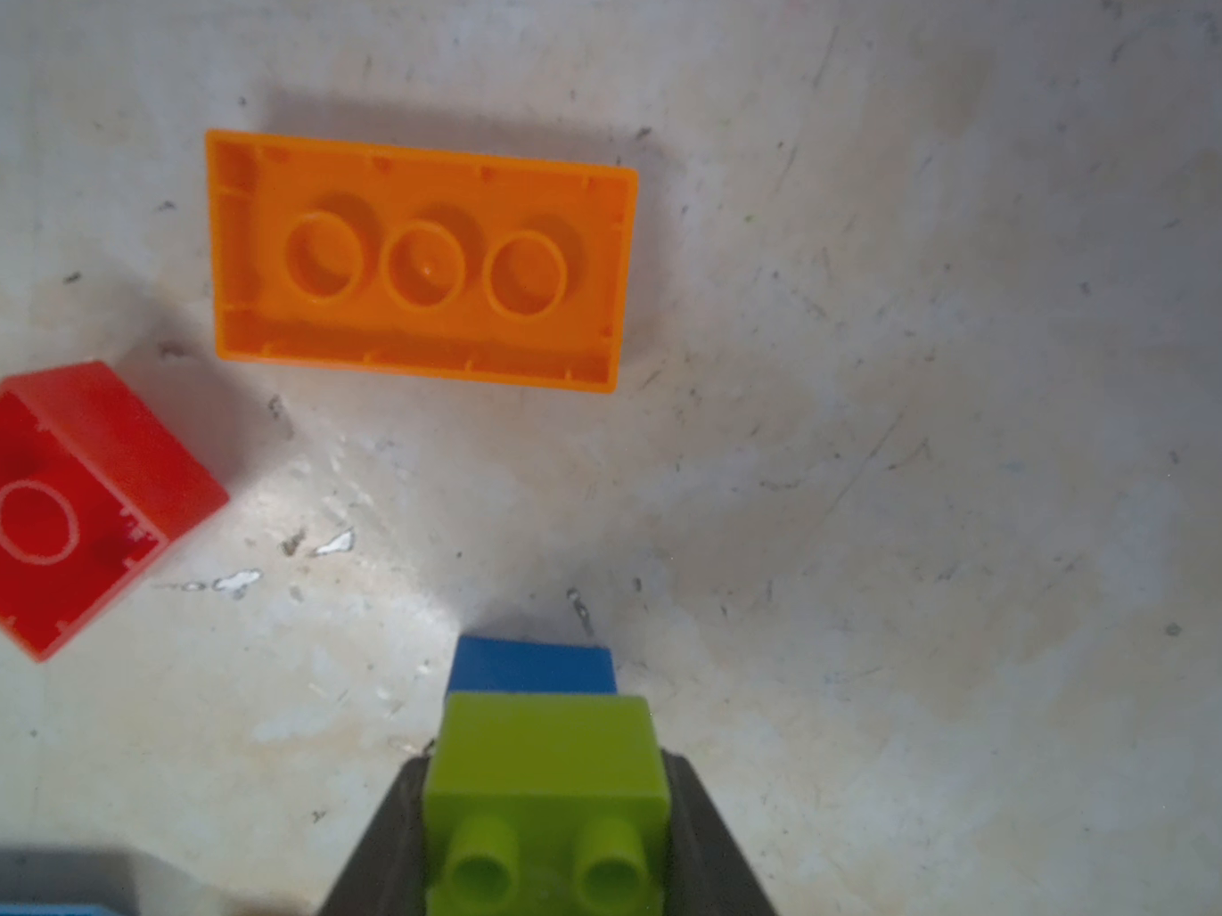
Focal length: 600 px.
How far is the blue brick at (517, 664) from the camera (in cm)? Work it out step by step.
Real size: about 3.1 cm
Opposite edges: (452, 664), (612, 665)
Size in the image = sqrt((612 - 452)^2 + (665 - 664)^2) = 160 px
Depth = focal length * real size / size in the image = 600 * 3.1 / 160 = 11.6 cm
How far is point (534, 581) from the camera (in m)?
0.119
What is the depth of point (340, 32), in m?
0.097
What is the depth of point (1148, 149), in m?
0.101
